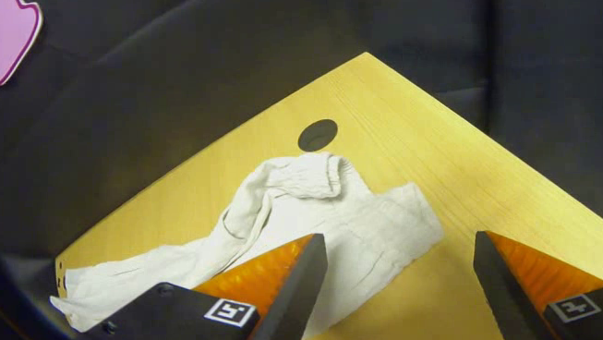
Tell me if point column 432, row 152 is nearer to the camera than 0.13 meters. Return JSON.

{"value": false}

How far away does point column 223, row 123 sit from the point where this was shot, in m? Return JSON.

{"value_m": 0.475}

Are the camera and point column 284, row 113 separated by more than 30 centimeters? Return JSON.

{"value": true}

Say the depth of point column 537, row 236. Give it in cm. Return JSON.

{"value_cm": 17.3}

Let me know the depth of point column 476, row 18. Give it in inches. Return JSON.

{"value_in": 13.6}

